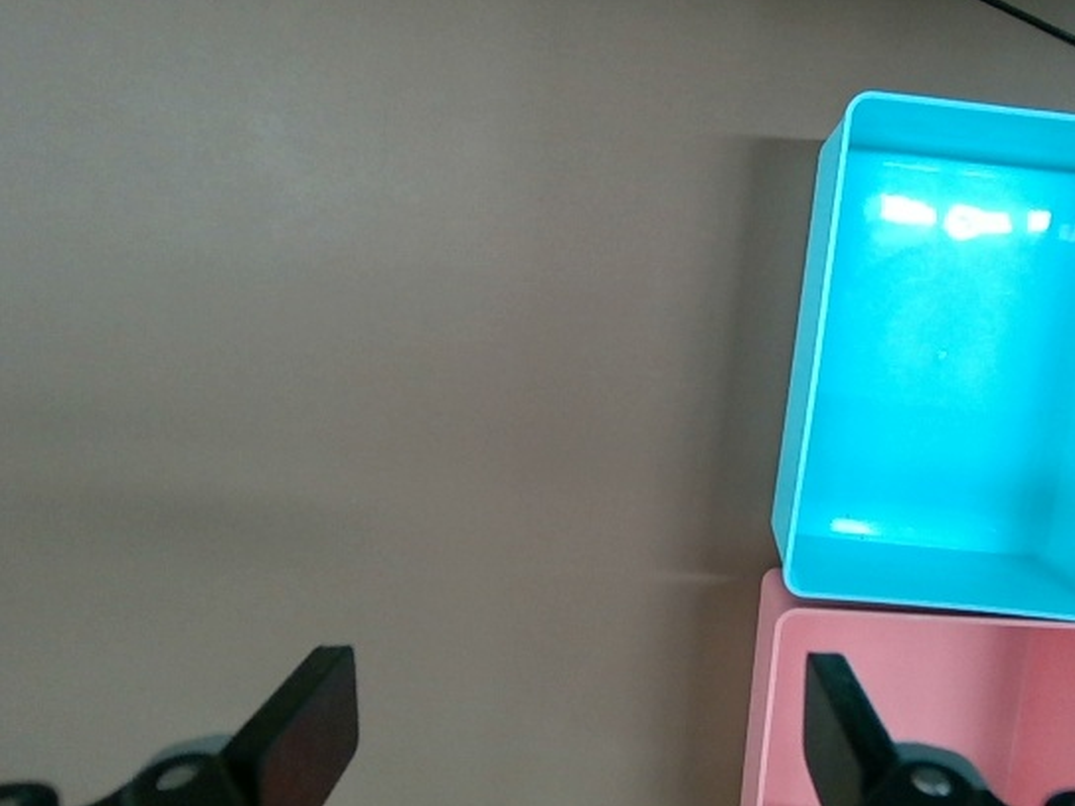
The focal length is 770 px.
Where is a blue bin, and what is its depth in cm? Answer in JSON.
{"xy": [1008, 267], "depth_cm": 58.1}
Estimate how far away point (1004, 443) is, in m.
0.599
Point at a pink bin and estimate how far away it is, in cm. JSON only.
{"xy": [1016, 694], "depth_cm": 62.2}
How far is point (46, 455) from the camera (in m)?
0.586
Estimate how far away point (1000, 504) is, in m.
0.606
